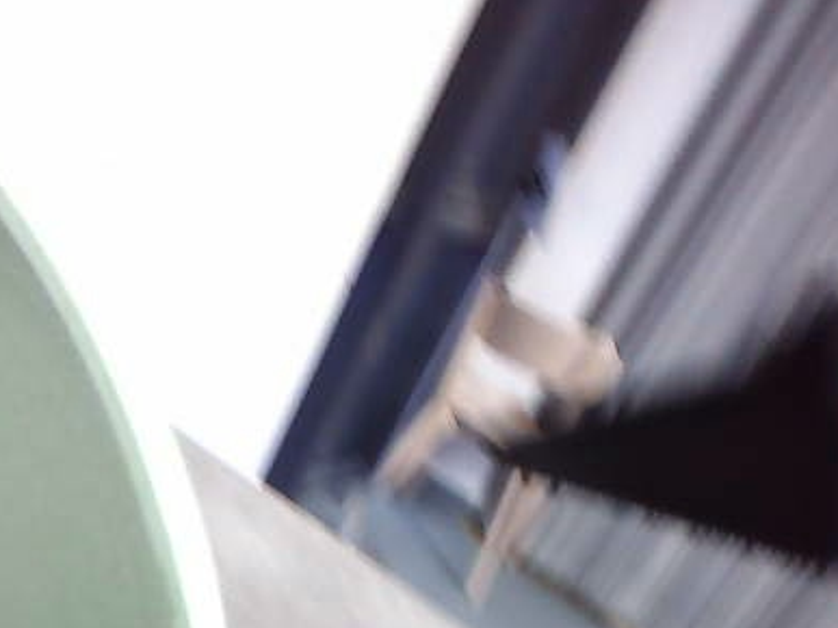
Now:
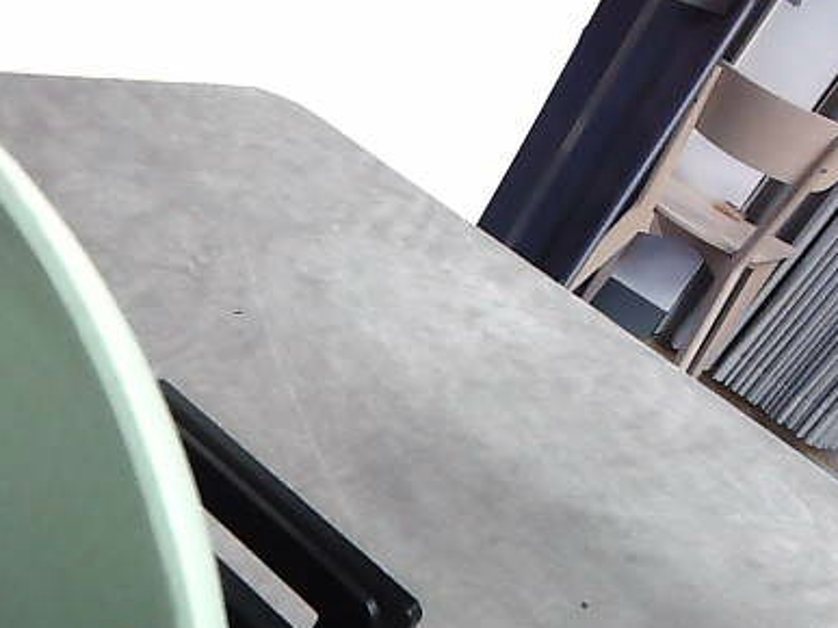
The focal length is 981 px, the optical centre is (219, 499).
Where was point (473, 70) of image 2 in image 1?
[244, 314]
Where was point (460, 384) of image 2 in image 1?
hidden
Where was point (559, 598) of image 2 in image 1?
out of view
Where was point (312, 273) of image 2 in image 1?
hidden
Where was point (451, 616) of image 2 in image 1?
out of view
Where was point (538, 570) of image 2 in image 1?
out of view
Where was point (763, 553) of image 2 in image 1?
out of view
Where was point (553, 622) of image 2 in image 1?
out of view
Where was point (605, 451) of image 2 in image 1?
out of view
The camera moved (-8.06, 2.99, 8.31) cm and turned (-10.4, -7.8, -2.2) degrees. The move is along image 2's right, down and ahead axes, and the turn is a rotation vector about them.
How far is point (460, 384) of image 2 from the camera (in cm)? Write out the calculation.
Match in image 1: hidden, so can't triangulate
Estimated depth ≈ 61.9 cm
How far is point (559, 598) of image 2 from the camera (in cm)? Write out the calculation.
Match in image 1: out of view, so can't triangulate
Estimated depth ≈ 47.9 cm
